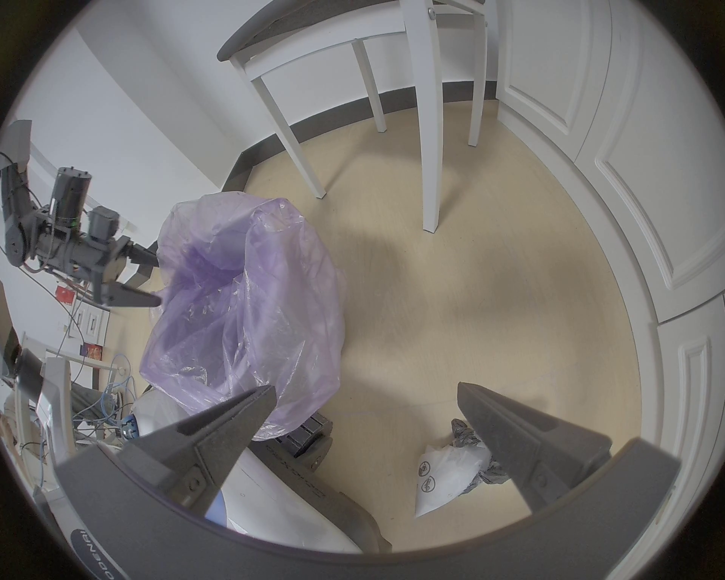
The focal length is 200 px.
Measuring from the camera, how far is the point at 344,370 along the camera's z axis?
13.58 inches

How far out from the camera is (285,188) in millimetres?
630

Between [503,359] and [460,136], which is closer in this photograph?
[503,359]

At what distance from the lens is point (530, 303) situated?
29.1 cm

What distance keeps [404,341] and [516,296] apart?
228 mm

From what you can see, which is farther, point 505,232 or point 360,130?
point 360,130

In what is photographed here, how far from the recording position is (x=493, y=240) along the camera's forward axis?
35.2 cm

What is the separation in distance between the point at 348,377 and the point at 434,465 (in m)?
0.201

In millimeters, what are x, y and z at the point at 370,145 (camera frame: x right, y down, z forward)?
(30, -495, 575)

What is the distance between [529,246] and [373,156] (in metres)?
0.510

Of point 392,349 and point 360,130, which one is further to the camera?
point 360,130

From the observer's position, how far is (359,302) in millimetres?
386

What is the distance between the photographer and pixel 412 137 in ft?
1.769

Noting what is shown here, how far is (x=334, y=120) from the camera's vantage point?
2.113ft

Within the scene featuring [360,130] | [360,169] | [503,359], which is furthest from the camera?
[360,130]

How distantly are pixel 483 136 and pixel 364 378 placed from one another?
30.72 inches

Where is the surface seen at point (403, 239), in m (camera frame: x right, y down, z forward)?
(0.089, -0.110, 0.411)

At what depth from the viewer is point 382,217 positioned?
44.8cm

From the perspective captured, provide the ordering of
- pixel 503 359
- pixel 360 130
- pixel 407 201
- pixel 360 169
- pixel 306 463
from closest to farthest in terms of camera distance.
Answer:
pixel 306 463 → pixel 503 359 → pixel 407 201 → pixel 360 169 → pixel 360 130

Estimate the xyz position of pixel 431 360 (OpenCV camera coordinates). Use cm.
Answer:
(11.9, 11.9, 31.1)

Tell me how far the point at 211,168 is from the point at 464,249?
0.871 metres

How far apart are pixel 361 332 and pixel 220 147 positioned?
904mm

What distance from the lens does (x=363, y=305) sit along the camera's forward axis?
1.251 ft
